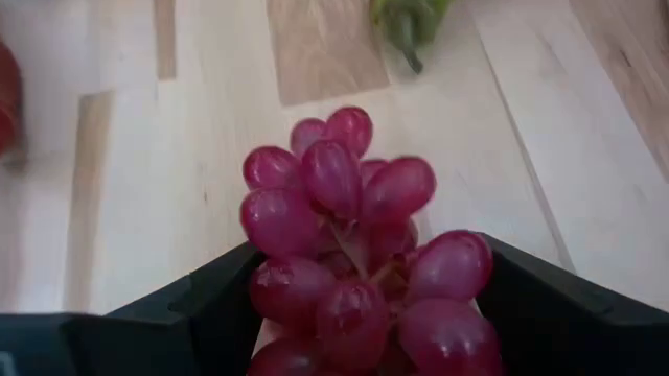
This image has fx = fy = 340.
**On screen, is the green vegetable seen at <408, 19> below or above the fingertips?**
In the camera image, the green vegetable seen at <408, 19> is above the fingertips.

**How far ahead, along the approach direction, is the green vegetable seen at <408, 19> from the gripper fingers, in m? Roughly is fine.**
Around 0.05 m forward.

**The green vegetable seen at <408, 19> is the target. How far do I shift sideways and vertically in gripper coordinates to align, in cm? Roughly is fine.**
The gripper should go 2 cm right and 7 cm up.

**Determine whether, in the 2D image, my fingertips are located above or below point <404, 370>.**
The fingertips appear above point <404, 370> in the 2D image.

